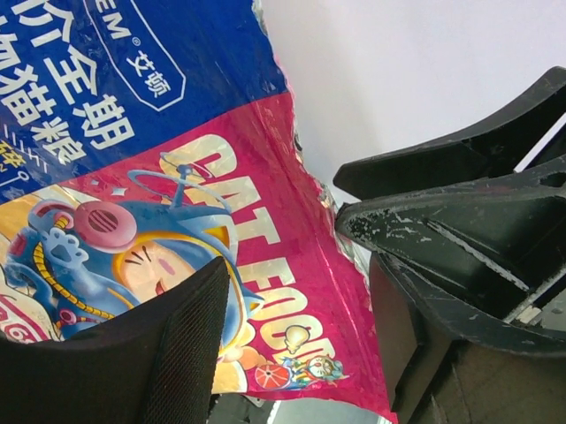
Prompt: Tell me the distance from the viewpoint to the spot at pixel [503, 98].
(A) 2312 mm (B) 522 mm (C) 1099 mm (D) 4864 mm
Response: (B)

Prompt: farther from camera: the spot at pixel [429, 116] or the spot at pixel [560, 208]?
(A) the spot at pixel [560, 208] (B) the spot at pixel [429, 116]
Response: (B)

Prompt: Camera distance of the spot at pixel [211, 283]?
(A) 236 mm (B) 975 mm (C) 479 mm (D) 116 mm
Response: (D)

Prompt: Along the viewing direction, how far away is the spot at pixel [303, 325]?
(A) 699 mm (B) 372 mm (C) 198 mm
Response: (C)

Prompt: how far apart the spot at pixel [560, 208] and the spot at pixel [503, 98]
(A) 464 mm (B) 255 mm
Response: (A)

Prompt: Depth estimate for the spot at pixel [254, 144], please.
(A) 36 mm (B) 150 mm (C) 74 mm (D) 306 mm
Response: (B)

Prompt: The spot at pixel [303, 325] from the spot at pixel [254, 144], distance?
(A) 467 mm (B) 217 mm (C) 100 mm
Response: (C)

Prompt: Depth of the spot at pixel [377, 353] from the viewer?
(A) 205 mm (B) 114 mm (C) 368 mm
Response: (A)

